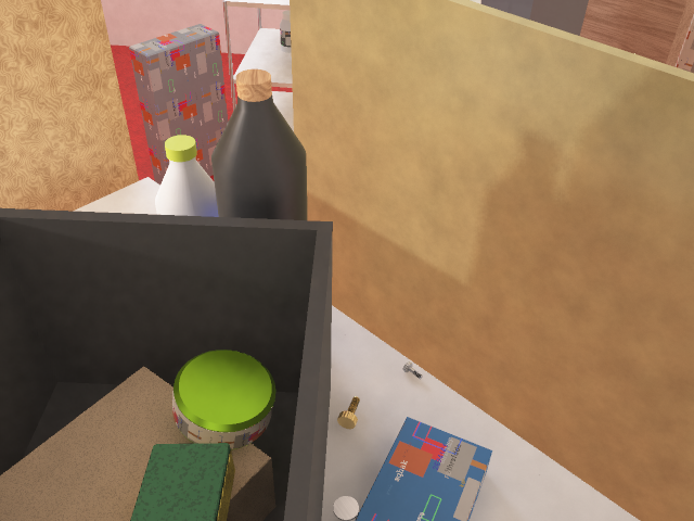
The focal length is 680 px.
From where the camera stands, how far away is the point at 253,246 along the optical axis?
582 mm

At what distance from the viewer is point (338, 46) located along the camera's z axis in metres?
1.040

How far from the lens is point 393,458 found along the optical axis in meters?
0.611

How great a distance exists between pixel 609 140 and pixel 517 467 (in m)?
0.397

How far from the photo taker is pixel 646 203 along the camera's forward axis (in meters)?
0.800

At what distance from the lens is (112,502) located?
20.71 inches

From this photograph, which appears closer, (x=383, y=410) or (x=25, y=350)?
(x=25, y=350)

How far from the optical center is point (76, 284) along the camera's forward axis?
0.619 metres

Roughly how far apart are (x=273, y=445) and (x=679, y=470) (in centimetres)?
62.8

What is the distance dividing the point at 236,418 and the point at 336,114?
0.685 meters

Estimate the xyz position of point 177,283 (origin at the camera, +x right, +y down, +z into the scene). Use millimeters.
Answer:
(-154, 21, 614)

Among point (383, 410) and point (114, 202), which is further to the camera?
point (114, 202)

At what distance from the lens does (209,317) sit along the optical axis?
0.641 meters

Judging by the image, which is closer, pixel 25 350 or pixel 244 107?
pixel 244 107

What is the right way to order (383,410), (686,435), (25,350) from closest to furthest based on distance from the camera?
(25,350) → (383,410) → (686,435)

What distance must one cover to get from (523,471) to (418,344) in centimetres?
61.4

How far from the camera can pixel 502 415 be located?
1.179 metres

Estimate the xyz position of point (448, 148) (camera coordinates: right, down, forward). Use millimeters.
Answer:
(147, -163, 979)

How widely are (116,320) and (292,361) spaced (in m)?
0.174

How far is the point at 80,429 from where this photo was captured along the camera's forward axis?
576mm

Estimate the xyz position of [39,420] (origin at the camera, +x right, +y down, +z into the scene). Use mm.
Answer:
(-307, 160, 675)

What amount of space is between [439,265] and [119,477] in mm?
681

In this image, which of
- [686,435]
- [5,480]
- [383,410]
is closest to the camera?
[5,480]
